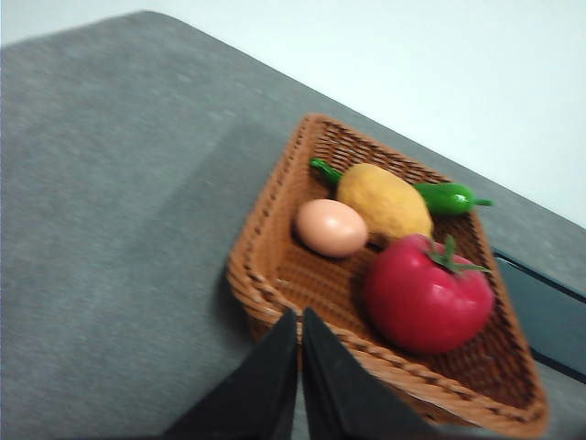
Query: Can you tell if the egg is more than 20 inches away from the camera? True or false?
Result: False.
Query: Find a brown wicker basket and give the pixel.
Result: x=274, y=266
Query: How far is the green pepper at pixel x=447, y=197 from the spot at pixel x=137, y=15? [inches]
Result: 19.7 inches.
